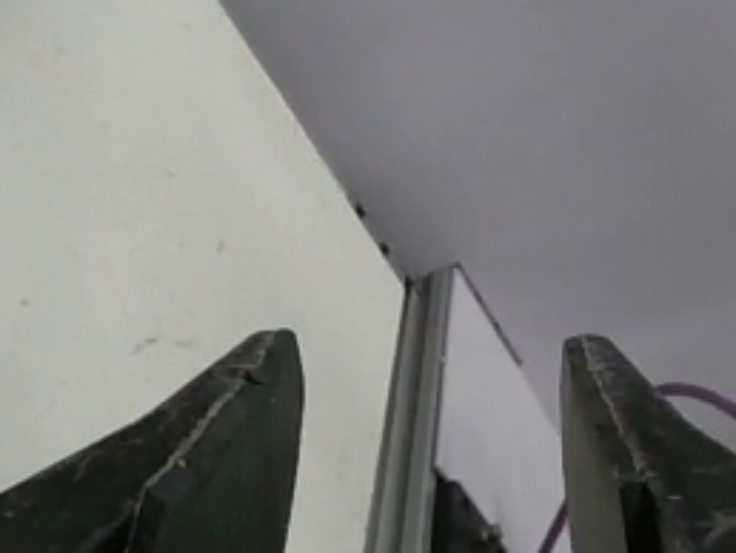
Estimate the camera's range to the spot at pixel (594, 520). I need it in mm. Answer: 101 millimetres
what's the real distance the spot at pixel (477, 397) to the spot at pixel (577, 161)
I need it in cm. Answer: 15.8 centimetres
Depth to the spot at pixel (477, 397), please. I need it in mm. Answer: 683 millimetres
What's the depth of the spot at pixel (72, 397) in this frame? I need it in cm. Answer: 34.9 centimetres
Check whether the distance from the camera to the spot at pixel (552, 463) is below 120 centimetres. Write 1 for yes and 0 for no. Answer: 1
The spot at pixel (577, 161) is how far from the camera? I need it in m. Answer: 0.684 metres
